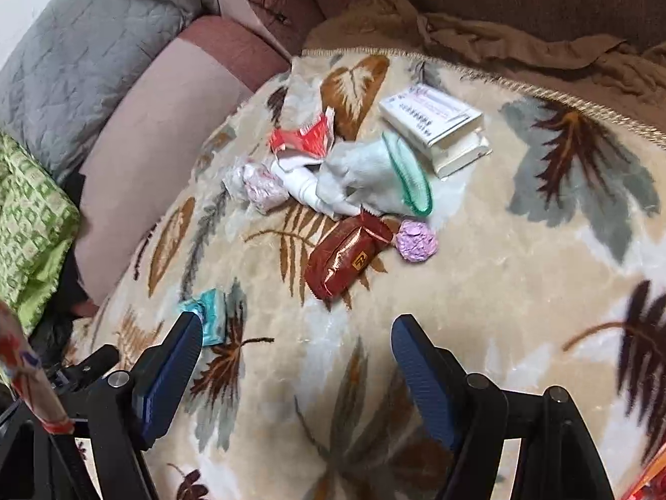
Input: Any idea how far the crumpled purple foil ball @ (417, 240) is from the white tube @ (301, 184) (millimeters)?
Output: 132 millimeters
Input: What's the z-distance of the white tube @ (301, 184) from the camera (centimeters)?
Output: 28.7 centimeters
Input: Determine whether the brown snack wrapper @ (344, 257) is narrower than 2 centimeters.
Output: No
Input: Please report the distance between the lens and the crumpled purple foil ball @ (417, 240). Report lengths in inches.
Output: 7.5 inches
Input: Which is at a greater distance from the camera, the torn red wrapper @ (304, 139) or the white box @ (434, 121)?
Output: The torn red wrapper
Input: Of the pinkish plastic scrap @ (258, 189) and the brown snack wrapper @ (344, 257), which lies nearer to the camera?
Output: The brown snack wrapper
